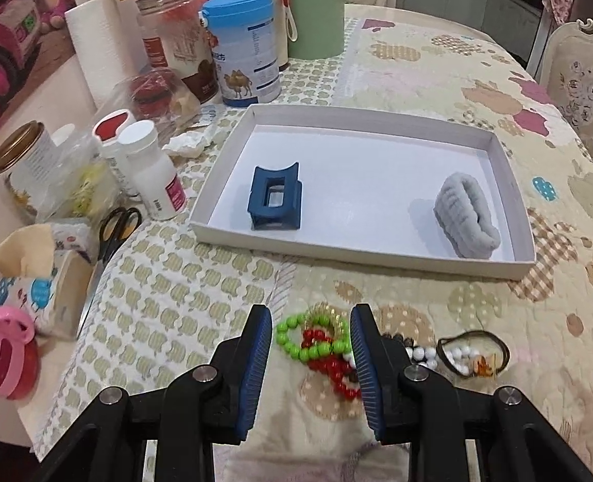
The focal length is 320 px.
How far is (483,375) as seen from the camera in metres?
0.206

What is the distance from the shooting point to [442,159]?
1.181 feet

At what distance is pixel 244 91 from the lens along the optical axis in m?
0.435

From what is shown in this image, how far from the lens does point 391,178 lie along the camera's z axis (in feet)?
1.130

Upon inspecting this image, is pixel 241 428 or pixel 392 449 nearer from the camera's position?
pixel 241 428

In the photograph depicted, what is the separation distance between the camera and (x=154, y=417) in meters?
0.067

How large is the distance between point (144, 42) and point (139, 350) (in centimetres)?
44.0

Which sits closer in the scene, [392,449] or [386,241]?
[392,449]

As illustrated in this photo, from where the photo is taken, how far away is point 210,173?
1.073 ft

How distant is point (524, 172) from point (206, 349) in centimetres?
43.9

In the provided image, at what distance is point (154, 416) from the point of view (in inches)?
2.67

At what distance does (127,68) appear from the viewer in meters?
0.377

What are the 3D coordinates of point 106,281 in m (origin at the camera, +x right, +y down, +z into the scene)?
(-0.197, 0.042, 0.284)

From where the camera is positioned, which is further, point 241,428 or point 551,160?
point 551,160

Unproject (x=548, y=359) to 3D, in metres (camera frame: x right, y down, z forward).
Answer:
(0.233, 0.113, 0.211)

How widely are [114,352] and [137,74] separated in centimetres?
39.9

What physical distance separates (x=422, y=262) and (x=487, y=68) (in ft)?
1.860

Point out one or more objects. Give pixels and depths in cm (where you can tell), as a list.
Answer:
- tissue pack [38, 283]
- grey fluffy scrunchie [469, 216]: 25.6 cm
- blue-lidded tin [241, 46]: 37.4 cm
- red bead bracelet [338, 374]
- white pill bottle [156, 177]: 29.6 cm
- quilted tablecloth [491, 56]: 57.1 cm
